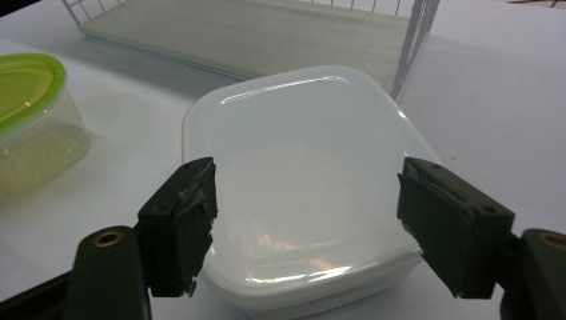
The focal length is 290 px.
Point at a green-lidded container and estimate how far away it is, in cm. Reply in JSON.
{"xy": [36, 103], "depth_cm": 18.3}
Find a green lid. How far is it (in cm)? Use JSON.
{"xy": [32, 71], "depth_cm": 21.1}
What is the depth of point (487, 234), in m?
0.065
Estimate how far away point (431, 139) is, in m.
0.220
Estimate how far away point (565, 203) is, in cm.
17.9
